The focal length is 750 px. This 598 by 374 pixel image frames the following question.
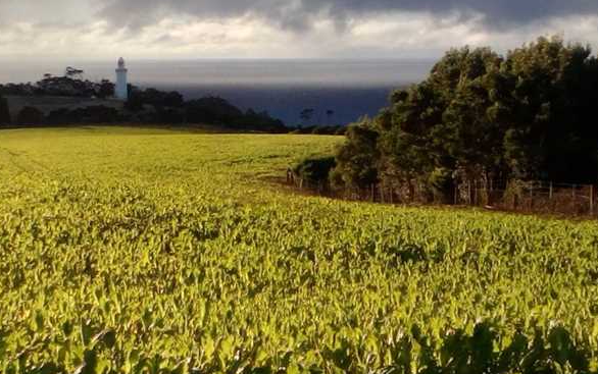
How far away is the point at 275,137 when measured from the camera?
225 ft

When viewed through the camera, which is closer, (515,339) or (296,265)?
(515,339)

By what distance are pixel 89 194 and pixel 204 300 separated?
721 inches

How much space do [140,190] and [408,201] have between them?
16876 millimetres

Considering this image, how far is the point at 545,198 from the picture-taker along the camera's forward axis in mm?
31945

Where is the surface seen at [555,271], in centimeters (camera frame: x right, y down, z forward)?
(520, 172, 1550)

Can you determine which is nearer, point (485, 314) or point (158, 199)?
point (485, 314)

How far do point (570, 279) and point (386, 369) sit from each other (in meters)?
8.55

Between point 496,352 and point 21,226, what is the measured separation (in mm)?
14750

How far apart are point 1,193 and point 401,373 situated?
2431 cm

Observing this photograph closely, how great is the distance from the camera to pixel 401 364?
7344 mm

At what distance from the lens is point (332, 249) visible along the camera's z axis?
17.0 m

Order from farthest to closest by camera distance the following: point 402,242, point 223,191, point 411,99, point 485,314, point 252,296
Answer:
point 411,99 → point 223,191 → point 402,242 → point 252,296 → point 485,314

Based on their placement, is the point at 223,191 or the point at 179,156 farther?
the point at 179,156

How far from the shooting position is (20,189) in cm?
2952

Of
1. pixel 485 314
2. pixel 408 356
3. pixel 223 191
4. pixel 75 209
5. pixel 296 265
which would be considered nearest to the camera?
pixel 408 356

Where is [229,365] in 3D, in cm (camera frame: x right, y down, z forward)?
(-66, 168, 700)

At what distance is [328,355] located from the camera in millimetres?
7454

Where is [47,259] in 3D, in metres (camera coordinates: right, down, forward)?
(-5.22, 1.51, 15.23)

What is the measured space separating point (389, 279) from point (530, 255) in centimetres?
491

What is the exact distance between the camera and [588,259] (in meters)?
17.1

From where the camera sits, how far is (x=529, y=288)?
496 inches

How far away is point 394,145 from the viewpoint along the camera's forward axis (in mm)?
43628
